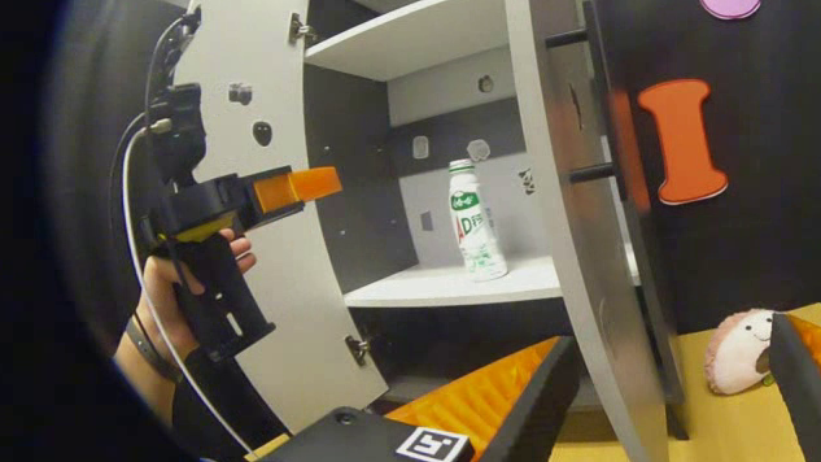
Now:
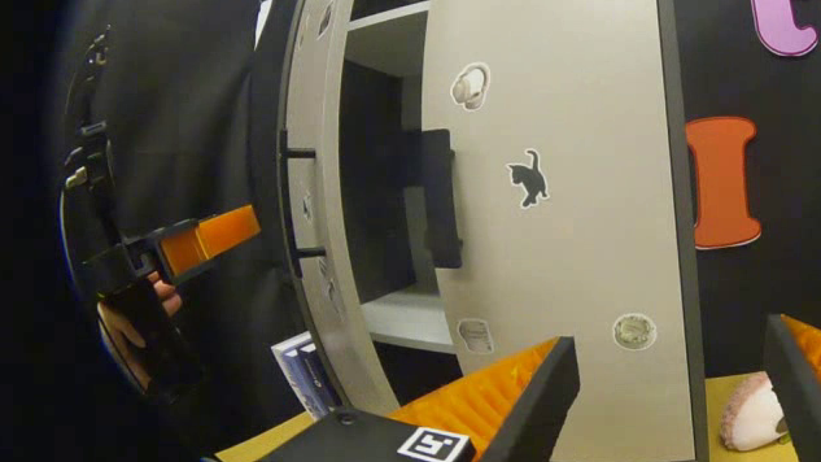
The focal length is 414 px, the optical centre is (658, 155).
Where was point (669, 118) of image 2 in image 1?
[591, 73]
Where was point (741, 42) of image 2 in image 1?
[687, 11]
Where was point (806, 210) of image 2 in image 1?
[768, 161]
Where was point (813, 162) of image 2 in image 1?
[769, 115]
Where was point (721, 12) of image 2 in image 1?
out of view
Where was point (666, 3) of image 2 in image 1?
out of view
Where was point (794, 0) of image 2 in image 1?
out of view
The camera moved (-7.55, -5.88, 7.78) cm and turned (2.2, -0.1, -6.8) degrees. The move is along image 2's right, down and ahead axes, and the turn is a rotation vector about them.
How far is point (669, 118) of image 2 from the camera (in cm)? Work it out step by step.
In image 1: (591, 73)
Lens distortion: too large to triangulate
Estimated depth ≈ 39.4 cm
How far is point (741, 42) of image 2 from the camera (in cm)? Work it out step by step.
In image 1: (687, 11)
Lens distortion: too large to triangulate
Estimated depth ≈ 91.2 cm
